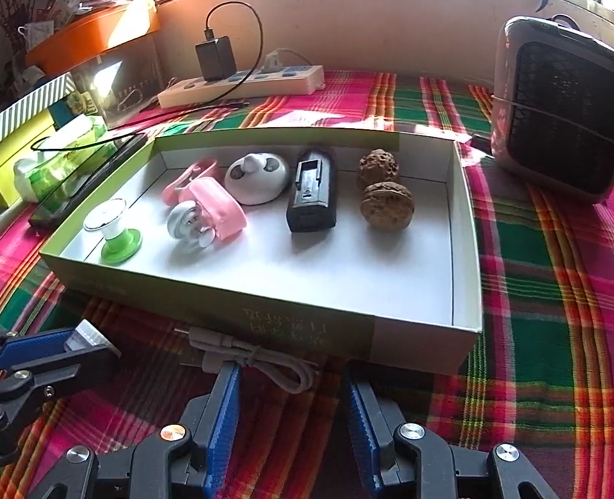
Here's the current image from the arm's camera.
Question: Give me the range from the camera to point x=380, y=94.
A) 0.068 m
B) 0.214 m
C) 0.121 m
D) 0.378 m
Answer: D

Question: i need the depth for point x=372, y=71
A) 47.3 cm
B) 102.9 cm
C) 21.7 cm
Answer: A

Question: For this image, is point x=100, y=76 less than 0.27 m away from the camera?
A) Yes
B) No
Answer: B

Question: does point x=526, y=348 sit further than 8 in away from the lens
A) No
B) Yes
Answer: A

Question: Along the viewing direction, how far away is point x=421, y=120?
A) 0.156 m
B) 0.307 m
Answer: B

